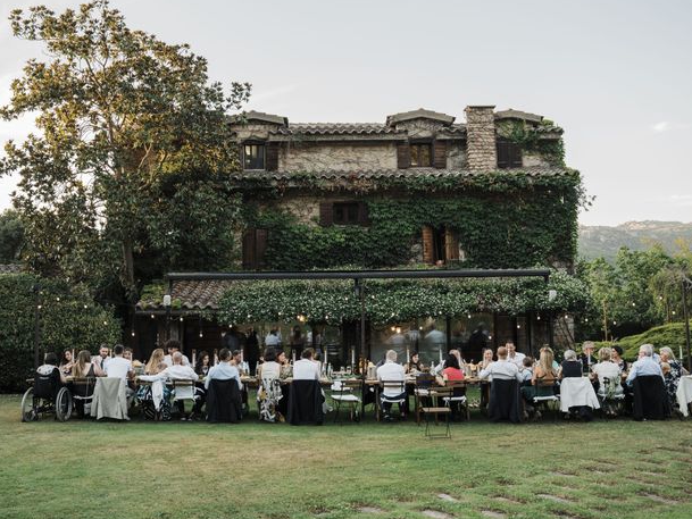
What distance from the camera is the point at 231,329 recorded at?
76.1ft

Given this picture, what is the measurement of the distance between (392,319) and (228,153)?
752 centimetres

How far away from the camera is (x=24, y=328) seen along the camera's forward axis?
65.4 feet

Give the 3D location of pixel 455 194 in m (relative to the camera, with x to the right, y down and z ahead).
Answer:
(3.77, -2.24, 25.05)

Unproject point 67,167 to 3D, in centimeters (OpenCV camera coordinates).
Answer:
(-823, -272, 2140)

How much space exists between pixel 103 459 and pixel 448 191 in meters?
17.5

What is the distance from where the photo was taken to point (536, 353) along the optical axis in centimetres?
2358

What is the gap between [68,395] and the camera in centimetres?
1413

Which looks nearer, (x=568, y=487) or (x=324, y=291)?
(x=568, y=487)

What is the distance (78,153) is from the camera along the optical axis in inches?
837

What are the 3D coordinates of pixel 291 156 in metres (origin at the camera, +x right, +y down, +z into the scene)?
(-1.97, -3.75, 26.24)

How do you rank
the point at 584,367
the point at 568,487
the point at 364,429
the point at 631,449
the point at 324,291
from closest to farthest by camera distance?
the point at 568,487 → the point at 631,449 → the point at 364,429 → the point at 584,367 → the point at 324,291

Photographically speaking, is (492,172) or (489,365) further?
(492,172)

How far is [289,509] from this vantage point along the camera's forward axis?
22.5ft

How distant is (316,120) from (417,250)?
6850 millimetres

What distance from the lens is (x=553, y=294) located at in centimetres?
2058

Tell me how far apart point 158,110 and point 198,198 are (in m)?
2.89

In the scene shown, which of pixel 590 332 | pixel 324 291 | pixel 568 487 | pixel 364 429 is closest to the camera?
pixel 568 487

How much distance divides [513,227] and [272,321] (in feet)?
29.2

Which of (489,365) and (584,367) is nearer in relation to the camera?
(489,365)

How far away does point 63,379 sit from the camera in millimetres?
14001

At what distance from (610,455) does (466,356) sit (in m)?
13.6

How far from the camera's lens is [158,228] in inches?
843
